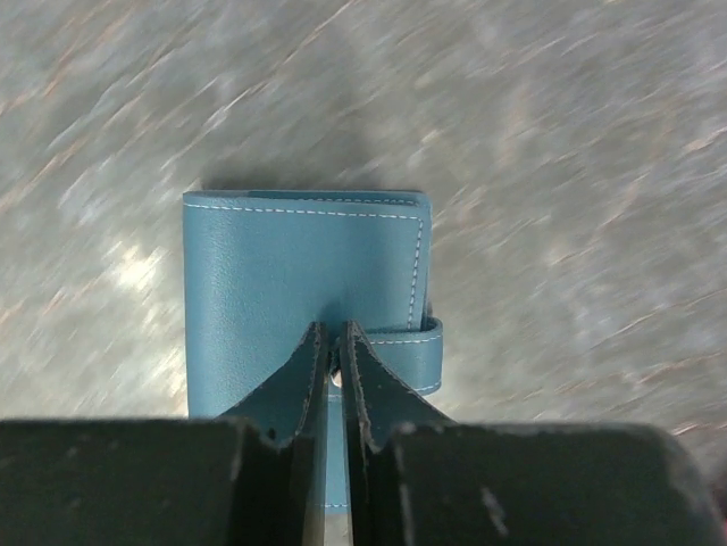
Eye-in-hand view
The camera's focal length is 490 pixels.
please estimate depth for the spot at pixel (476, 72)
Its depth is about 15.5 cm.
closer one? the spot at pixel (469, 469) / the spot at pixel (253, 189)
The spot at pixel (469, 469), by the look of it.
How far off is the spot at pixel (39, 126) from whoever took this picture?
It's about 14.7 cm away.
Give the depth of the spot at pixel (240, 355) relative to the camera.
15.1 cm.
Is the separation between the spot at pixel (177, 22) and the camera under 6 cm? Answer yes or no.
no
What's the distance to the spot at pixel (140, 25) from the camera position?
Roughly 14.3 cm from the viewpoint.
